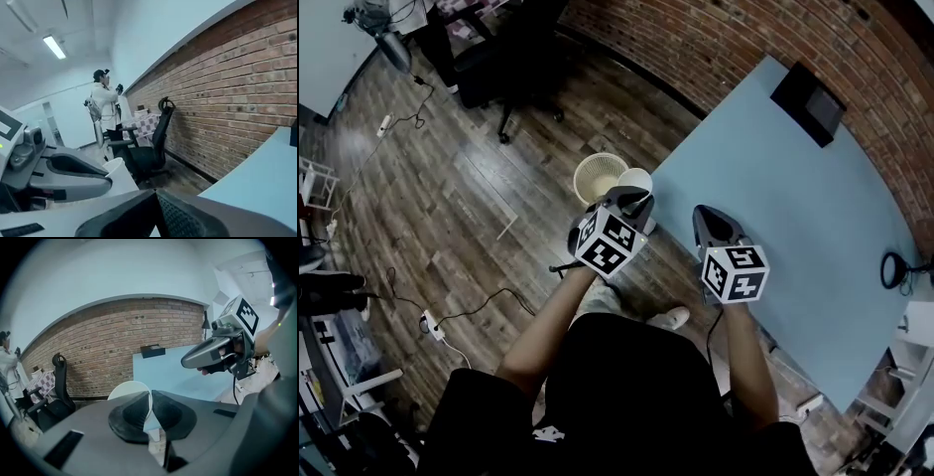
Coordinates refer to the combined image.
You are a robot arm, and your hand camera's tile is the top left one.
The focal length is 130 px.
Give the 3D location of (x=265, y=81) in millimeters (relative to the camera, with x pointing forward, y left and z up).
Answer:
(526, -638, 221)

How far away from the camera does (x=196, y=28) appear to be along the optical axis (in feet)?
2.396

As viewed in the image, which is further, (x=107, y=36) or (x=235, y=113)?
(x=107, y=36)

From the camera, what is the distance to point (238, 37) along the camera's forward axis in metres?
0.588

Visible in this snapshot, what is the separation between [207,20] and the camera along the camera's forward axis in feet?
2.043

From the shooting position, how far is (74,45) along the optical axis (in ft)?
10.612

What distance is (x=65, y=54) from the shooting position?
3022 mm

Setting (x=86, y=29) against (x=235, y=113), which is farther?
(x=86, y=29)

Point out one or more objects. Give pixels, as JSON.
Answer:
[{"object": "person", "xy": [105, 95]}]

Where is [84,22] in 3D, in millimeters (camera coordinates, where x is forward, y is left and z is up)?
(2383, 1483, 2226)

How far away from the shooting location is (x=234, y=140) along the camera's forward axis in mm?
838

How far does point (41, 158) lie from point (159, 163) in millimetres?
1255

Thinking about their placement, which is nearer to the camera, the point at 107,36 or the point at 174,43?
the point at 174,43

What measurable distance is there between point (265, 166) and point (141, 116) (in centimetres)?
210.9

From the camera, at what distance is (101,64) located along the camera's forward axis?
4224 mm

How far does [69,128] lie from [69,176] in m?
4.801

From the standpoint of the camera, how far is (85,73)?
4105 millimetres

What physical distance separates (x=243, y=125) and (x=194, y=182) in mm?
922
